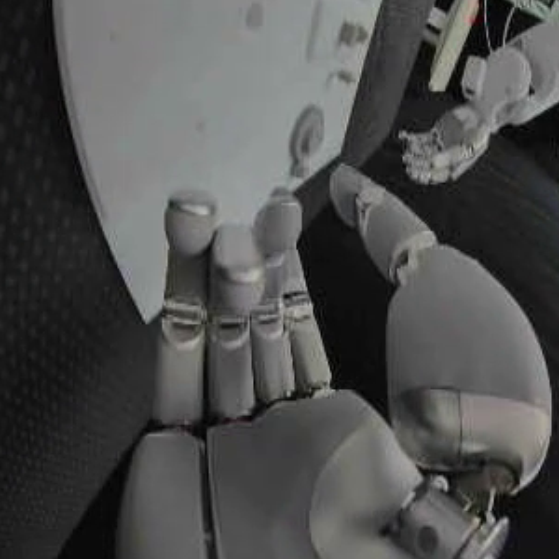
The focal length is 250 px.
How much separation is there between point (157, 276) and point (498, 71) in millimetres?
525

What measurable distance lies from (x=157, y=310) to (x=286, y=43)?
0.739 ft

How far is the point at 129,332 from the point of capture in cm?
21.9

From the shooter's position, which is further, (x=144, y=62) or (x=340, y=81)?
(x=340, y=81)

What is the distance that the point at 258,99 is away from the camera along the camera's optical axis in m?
0.199

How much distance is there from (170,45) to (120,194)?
0.254 feet

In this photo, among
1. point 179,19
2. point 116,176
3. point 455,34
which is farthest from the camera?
point 455,34

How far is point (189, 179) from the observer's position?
18.4cm

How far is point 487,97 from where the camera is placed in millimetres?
268

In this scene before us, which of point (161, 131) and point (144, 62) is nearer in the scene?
point (144, 62)

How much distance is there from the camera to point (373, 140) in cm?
60.3

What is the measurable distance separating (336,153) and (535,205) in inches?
76.81

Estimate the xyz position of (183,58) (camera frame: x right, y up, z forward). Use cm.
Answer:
(-6.5, 10.5, 12.7)

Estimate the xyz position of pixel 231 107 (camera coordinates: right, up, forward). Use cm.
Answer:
(-4.2, 10.8, 18.0)

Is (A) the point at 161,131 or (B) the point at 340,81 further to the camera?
(B) the point at 340,81

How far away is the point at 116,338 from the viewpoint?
0.679 feet

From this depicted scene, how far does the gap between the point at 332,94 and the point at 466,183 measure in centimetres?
159.0

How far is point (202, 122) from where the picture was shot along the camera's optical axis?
166mm

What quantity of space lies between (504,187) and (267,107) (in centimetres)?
202.9

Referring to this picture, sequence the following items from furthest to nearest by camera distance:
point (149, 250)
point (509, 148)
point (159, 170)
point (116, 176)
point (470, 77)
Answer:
point (509, 148)
point (470, 77)
point (149, 250)
point (159, 170)
point (116, 176)

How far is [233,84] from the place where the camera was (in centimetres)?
16.9

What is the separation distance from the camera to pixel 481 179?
1.331m

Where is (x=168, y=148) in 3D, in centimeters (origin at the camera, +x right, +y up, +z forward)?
(-7.8, 6.8, 15.5)
